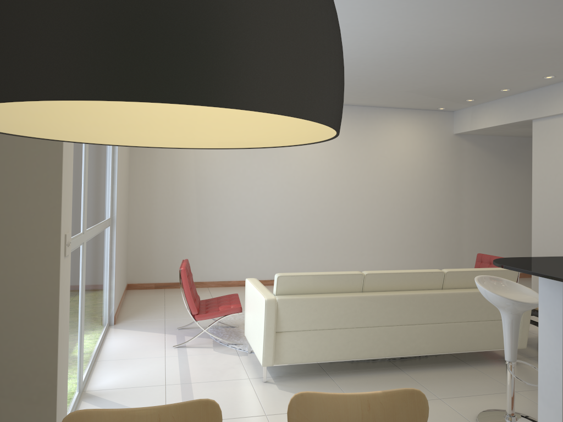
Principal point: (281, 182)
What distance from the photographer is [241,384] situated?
406 cm

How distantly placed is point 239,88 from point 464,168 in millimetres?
9425

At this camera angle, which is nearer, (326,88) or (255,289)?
(326,88)

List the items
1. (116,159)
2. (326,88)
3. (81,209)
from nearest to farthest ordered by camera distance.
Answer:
(326,88), (81,209), (116,159)

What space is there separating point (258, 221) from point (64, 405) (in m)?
6.02

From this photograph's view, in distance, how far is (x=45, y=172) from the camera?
2178 mm

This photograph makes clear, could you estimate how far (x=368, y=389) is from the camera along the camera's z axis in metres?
4.00

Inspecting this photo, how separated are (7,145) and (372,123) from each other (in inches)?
289

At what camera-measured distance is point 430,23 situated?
4508 millimetres

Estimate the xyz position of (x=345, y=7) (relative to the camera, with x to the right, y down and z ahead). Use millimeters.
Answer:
(542, -1494, 4156)

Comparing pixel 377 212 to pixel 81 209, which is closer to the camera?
pixel 81 209

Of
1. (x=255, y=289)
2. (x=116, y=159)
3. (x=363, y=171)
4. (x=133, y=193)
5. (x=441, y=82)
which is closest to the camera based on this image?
(x=255, y=289)

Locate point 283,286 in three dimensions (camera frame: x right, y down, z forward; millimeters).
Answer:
(16, 868, 4072)

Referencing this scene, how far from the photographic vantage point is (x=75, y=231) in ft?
11.3

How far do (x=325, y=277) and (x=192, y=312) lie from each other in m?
1.65

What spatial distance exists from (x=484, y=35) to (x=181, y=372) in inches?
169

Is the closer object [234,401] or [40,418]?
[40,418]

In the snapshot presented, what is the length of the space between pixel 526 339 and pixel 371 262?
426 centimetres

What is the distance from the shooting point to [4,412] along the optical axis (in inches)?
83.7

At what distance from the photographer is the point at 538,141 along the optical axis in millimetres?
7255

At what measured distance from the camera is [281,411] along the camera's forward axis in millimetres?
3562

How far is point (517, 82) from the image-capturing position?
22.4ft

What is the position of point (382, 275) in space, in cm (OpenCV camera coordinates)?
(88, 82, 426)
